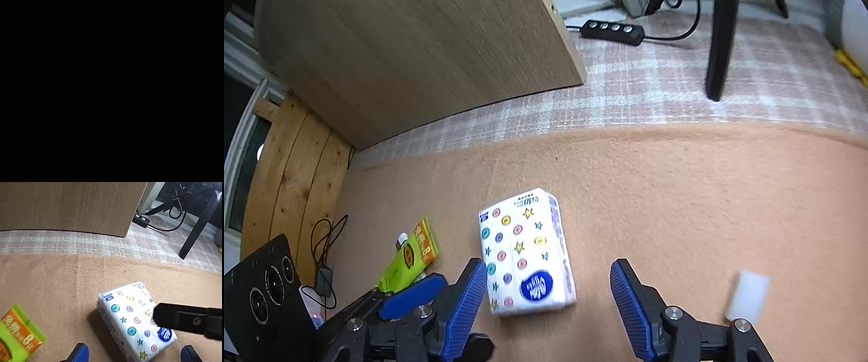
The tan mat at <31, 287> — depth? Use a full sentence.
The estimated depth of the tan mat at <31, 287> from the camera is 16.2 centimetres.
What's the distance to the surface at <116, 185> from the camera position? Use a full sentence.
Seen from the camera, the surface at <116, 185> lies at a depth of 20.1 centimetres.
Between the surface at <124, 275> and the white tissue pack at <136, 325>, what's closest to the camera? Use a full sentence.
Looking at the surface at <124, 275> and the white tissue pack at <136, 325>, what sits nearer the lens is the white tissue pack at <136, 325>.
